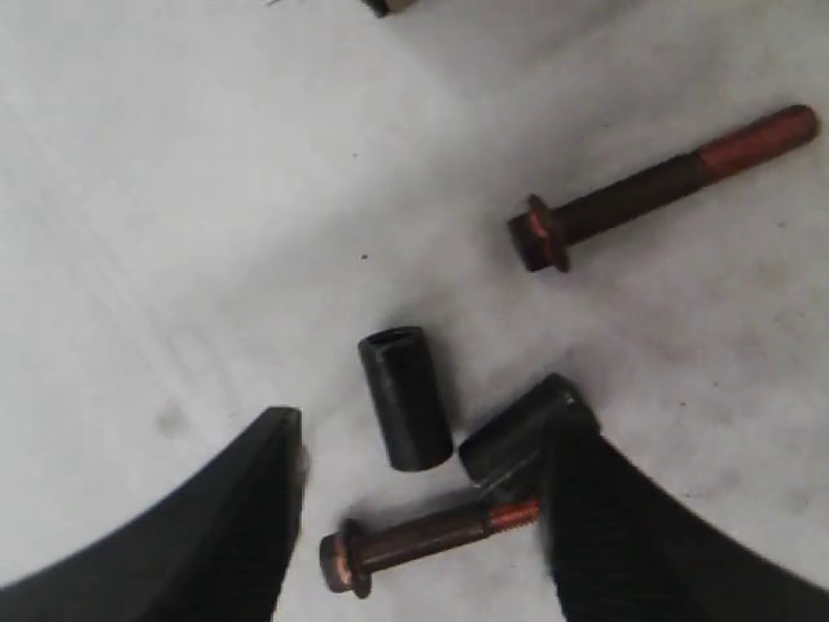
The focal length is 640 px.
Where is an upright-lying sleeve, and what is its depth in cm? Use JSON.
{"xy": [404, 398], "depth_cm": 16.1}
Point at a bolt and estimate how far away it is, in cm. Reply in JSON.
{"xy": [421, 537], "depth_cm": 17.6}
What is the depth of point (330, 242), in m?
0.173
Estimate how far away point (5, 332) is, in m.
0.186
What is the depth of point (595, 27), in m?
0.157
